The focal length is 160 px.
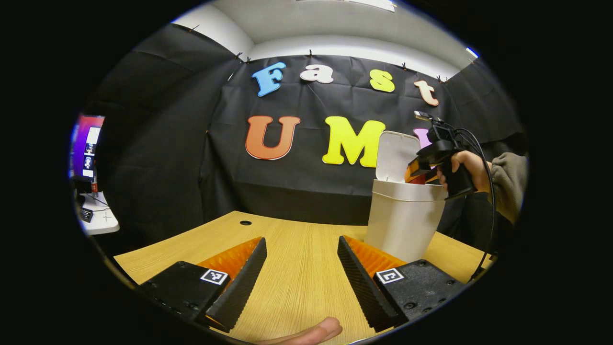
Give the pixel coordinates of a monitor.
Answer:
(86, 148)

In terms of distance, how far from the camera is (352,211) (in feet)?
2.47

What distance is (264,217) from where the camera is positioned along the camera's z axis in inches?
28.72

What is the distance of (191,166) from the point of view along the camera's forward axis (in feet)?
2.35

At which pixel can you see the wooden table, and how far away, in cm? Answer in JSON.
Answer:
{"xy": [297, 287], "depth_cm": 26.1}

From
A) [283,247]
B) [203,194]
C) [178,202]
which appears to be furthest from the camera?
[203,194]

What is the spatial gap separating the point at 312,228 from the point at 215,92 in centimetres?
113.4

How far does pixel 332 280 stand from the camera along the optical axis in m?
0.30

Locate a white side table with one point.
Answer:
(98, 218)

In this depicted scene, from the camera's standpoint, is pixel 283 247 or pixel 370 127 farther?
pixel 370 127

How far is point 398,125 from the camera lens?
32.15 inches

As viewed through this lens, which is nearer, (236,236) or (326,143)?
(236,236)

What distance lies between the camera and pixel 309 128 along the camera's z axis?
0.82 m

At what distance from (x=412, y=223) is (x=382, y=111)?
0.84 meters

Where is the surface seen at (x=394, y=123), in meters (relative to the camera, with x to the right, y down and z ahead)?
(0.585, -0.381, 0.819)

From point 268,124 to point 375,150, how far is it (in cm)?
63.6

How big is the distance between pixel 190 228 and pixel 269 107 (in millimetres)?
975

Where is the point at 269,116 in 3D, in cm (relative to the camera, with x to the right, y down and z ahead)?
(-20.7, -39.7, 82.5)

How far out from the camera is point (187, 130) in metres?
0.65

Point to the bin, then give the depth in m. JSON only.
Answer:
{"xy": [404, 220], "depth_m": 0.298}

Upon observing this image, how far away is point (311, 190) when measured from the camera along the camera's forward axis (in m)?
0.77
